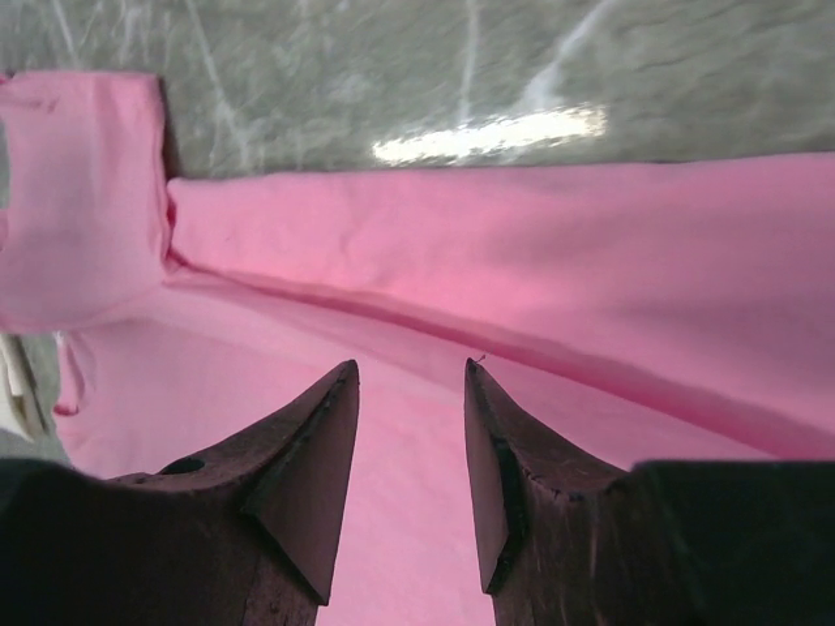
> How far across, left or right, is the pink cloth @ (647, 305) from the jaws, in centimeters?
right 7.7 cm
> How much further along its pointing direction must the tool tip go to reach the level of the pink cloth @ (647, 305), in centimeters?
about 2.7 cm
